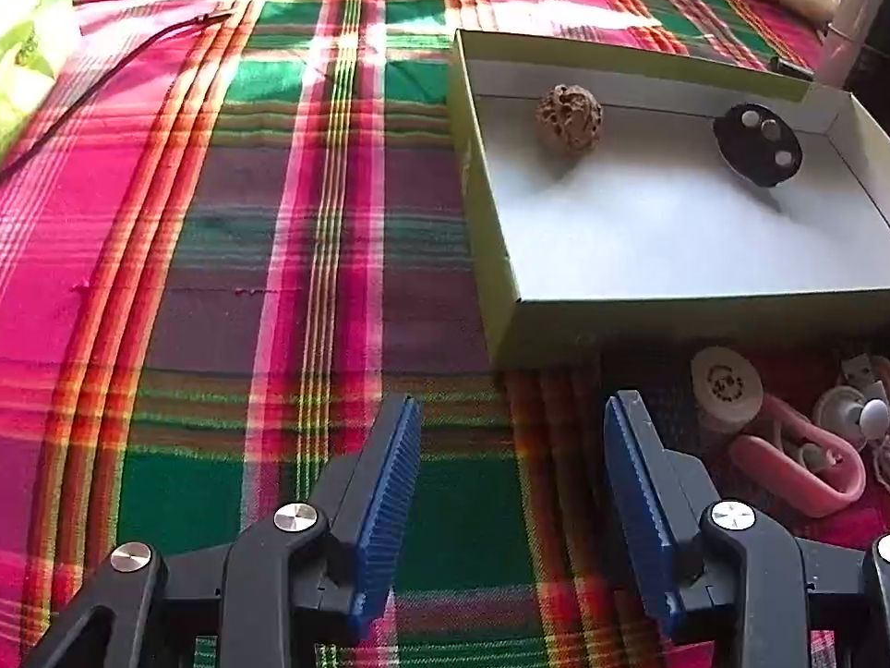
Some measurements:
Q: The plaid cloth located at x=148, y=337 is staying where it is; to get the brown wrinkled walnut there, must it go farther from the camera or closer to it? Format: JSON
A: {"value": "closer"}
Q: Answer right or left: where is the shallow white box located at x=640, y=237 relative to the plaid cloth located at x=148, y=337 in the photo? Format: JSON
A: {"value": "right"}
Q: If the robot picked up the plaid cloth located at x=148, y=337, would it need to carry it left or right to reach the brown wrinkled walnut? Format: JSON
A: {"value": "right"}
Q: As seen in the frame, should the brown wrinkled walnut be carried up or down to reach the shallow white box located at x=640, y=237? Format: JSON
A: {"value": "down"}
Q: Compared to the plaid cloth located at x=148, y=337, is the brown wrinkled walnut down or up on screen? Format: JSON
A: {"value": "up"}
